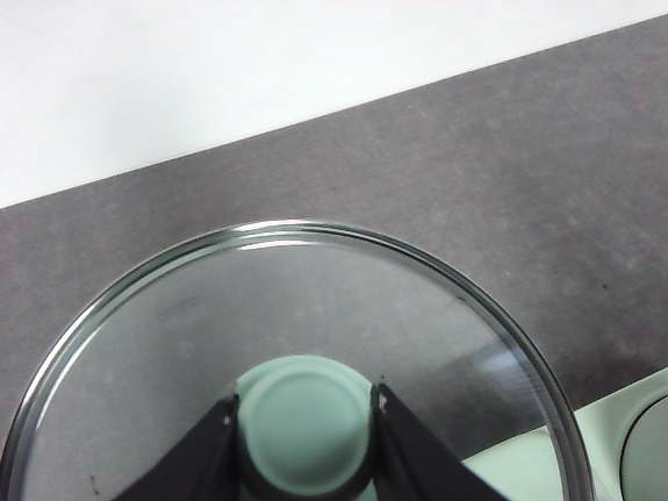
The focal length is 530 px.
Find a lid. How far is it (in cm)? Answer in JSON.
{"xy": [236, 299], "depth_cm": 18.0}
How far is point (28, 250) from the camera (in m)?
0.479
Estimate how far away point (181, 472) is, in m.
0.085
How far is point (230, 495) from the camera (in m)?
0.105
